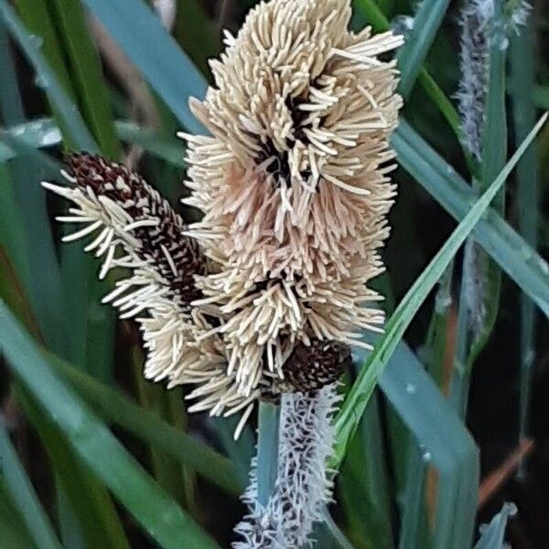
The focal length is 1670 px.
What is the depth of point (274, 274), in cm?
13.7
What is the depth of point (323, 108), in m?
0.129
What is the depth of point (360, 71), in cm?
13.3
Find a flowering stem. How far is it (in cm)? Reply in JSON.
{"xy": [266, 451], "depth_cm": 15.0}
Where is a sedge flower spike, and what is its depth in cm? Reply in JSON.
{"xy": [146, 257], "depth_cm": 14.1}
